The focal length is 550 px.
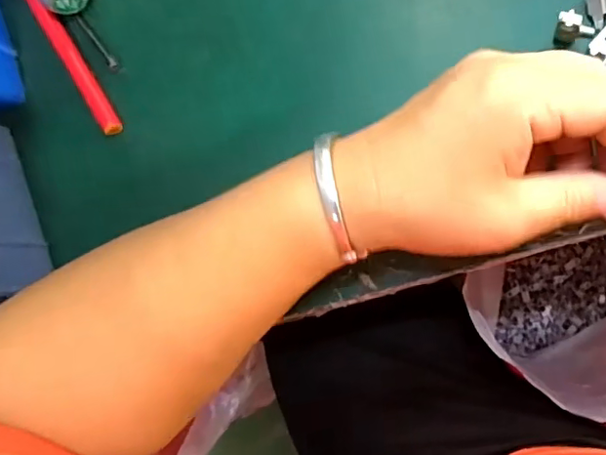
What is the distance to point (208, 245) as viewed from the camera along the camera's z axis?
21.6cm

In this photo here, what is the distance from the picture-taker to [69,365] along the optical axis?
22.7cm

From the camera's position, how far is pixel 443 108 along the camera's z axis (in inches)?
7.06

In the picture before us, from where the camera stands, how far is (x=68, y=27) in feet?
1.024

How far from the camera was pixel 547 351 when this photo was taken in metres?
0.703

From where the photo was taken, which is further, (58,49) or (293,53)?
(58,49)

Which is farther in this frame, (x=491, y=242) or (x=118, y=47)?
(x=118, y=47)

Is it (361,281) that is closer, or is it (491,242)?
(491,242)

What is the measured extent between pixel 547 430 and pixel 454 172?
284mm

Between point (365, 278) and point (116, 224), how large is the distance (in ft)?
0.437

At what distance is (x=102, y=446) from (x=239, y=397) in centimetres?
29.9

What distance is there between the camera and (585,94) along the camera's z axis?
0.170 m

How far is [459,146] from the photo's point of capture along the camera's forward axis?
17.8 cm

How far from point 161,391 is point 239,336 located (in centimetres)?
3.5

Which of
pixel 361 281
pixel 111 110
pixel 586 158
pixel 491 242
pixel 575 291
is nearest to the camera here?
pixel 491 242

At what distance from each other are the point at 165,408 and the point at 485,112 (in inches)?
6.64

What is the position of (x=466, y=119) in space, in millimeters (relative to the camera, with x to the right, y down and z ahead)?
(55, -36, 176)

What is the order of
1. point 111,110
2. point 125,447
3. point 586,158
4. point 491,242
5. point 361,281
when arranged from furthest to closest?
point 111,110
point 361,281
point 125,447
point 586,158
point 491,242

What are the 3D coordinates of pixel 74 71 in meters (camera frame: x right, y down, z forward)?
(-0.112, -0.079, 0.303)

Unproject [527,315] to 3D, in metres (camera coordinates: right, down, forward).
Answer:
(0.309, 0.122, 0.718)

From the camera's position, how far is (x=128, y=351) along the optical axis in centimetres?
22.6

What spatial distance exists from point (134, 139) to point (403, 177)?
0.168m

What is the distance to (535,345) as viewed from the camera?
2.347ft
